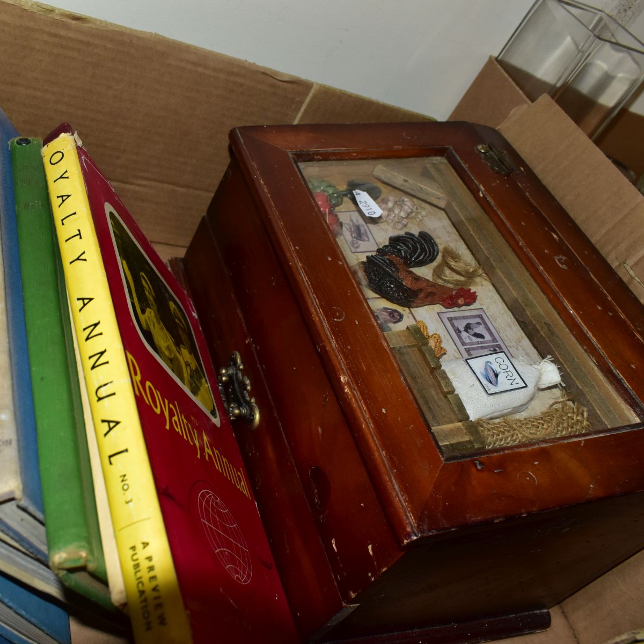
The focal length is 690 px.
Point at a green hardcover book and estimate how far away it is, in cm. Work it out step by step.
Position in the image: (57, 385)
Edge pixels: (22, 138), (80, 590)
Size in pixels = sqrt((80 - 22)^2 + (590 - 138)^2) = 456 px
Physical size ≈ 21.5 cm
Depth = focal length * physical size / size in pixels = 690 * 21.5 / 456 = 32.5 cm
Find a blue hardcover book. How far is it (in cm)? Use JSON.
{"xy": [20, 363], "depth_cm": 32.5}
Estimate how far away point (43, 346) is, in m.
0.334
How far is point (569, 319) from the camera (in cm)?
41.5
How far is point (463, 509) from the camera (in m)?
0.326
